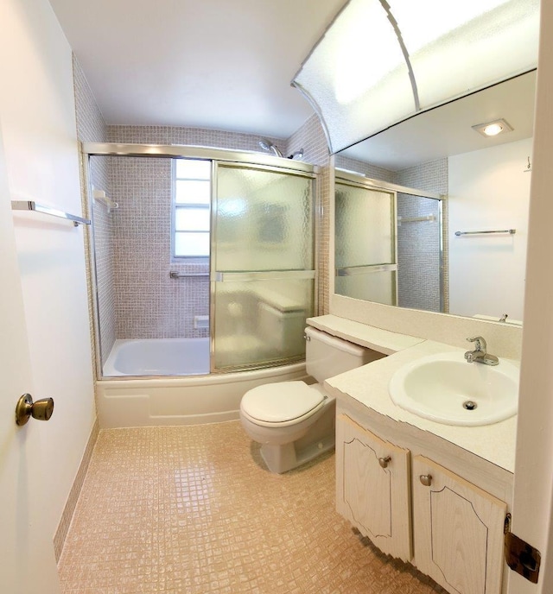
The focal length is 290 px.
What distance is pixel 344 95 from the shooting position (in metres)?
1.82

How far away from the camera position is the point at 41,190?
48.4 inches

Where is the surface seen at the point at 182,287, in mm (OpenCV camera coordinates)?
(-963, -102, 3000)

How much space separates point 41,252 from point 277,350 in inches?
63.7

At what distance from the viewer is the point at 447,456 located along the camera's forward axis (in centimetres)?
79

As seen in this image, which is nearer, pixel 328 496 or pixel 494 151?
pixel 494 151

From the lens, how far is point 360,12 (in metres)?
1.40

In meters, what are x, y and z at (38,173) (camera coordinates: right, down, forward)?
(-0.98, -0.51, 1.21)

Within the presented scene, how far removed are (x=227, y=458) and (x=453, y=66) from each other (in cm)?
236

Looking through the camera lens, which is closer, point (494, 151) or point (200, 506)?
point (494, 151)

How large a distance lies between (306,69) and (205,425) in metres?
2.47

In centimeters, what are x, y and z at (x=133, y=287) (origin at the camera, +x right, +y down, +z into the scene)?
(-142, -10, 289)

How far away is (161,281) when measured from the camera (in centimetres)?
294

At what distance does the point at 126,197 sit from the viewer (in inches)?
110

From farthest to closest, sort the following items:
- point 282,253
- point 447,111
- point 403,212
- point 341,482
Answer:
point 282,253 > point 403,212 > point 447,111 > point 341,482

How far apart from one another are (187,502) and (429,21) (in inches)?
99.6

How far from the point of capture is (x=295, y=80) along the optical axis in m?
1.93

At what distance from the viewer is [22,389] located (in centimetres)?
65

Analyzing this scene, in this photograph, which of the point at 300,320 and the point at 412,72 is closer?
the point at 412,72

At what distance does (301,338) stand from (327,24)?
6.45 feet

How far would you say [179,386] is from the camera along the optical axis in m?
2.07

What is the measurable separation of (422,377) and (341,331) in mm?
639

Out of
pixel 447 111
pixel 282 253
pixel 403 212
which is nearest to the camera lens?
pixel 447 111
